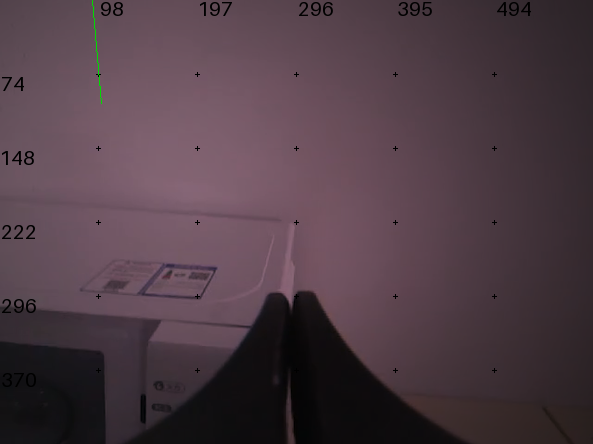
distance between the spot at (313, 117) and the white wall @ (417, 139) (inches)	5
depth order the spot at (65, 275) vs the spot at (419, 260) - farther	spot at (419, 260)
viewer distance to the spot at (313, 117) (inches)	21
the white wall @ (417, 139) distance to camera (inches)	21
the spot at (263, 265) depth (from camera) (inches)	16
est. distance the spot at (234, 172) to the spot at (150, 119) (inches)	5
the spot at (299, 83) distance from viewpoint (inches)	21
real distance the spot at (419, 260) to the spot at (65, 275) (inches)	16
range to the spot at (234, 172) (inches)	22
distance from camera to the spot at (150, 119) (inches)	22
